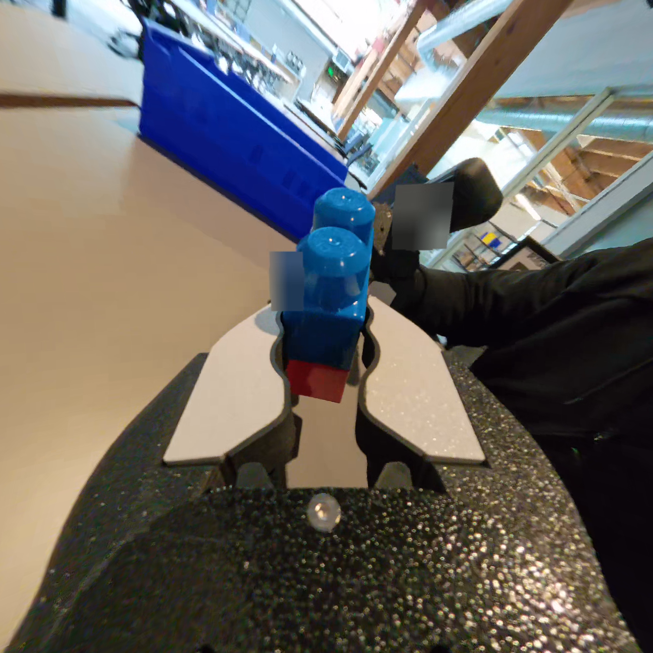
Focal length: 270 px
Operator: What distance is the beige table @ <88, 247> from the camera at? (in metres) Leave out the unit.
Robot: 0.185
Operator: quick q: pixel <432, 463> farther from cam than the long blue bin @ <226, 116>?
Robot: No.
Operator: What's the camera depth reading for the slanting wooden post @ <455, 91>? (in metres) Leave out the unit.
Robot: 1.355
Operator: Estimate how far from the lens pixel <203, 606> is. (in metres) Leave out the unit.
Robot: 0.040
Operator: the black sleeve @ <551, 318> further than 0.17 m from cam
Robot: Yes.
